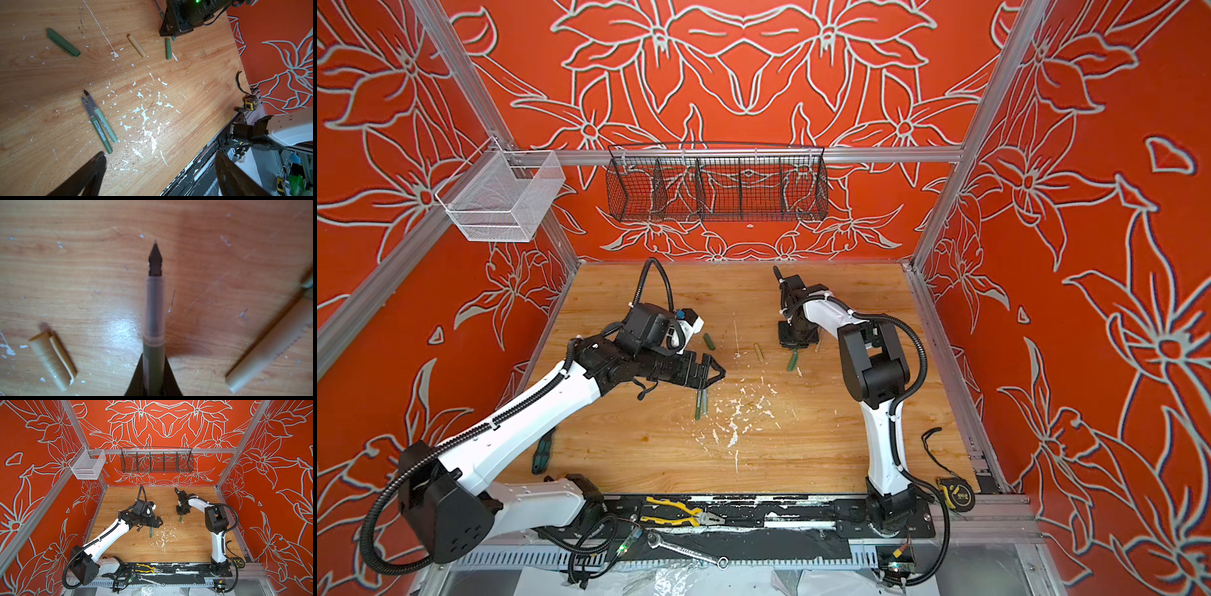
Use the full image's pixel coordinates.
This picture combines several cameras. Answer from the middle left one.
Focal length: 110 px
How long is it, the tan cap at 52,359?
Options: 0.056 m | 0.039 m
0.056 m
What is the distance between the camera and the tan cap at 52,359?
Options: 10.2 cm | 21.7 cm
10.2 cm
